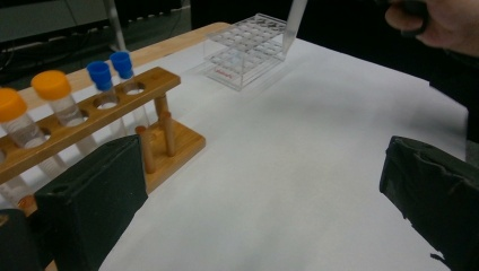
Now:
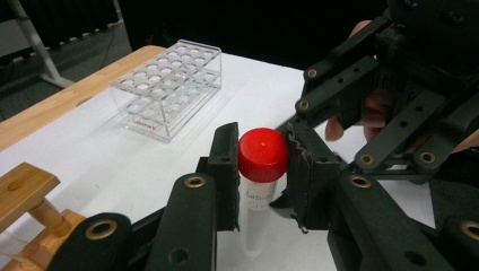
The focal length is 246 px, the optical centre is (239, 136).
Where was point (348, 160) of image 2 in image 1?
[392, 129]
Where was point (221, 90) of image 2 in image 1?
[284, 62]
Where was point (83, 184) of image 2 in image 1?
[174, 106]
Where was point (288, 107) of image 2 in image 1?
[342, 83]
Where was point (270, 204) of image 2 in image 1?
moved
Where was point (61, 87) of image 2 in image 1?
hidden
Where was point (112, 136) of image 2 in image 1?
[195, 79]
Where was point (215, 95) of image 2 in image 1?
[278, 65]
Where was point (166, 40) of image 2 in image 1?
hidden
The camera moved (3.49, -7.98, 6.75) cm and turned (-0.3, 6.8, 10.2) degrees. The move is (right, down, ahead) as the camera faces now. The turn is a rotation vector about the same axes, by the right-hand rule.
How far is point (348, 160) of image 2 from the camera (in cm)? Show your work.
In image 1: (392, 129)
Lens distortion: small
Corrected for the turn = (392, 129) rotated by (0.3, -6.8, -10.2) degrees = (351, 105)
Shift in y = 105 - 160 = -55 px
Pixels from centre = 105 - 136 = -31 px
Depth = (focal length * move down - pixels from centre * move ahead) / shift = (246 * (-7.98) - (-31) * 6.75) / (-55) = (-1963.08 - (-209.25)) / (-55) = -1753.83 / (-55) = 31.9 cm
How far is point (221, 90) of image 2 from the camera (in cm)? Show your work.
In image 1: (284, 62)
Lens distortion: small
Corrected for the turn = (284, 62) rotated by (0.3, -6.8, -10.2) degrees = (241, 57)
Shift in y = 57 - 90 = -33 px
Pixels from centre = 57 - 136 = -79 px
Depth = (focal length * move down - pixels from centre * move ahead) / shift = (246 * (-7.98) - (-79) * 6.75) / (-33) = (-1963.08 - (-533.25)) / (-33) = -1429.83 / (-33) = 43.3 cm
